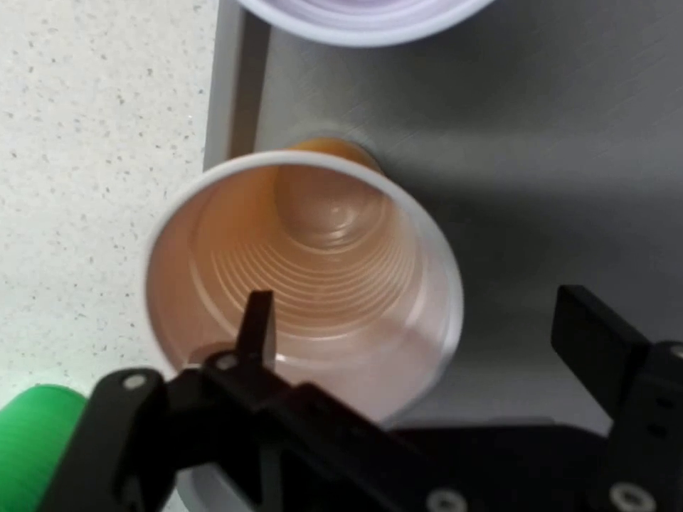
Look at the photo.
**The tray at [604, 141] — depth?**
24.2 cm

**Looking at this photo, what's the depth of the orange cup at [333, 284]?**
22.8 cm

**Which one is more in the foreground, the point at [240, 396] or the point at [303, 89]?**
the point at [240, 396]

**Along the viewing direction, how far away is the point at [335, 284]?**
22.8 cm

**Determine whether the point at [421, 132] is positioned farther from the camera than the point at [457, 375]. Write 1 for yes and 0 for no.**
0

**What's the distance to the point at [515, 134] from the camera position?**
24.2 cm

